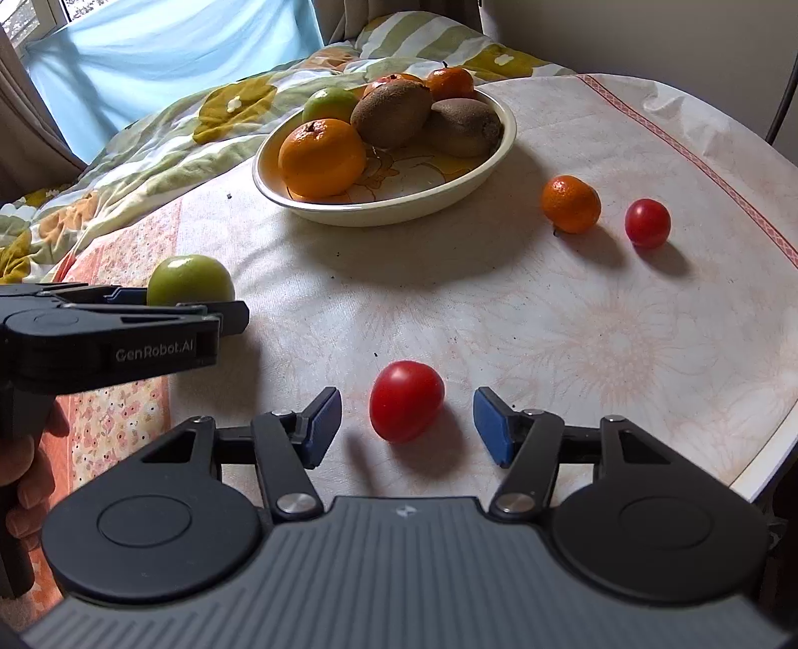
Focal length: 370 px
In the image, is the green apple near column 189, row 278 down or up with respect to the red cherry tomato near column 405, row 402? up
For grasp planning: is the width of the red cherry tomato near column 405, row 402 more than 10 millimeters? yes
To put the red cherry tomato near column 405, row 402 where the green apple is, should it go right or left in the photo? left
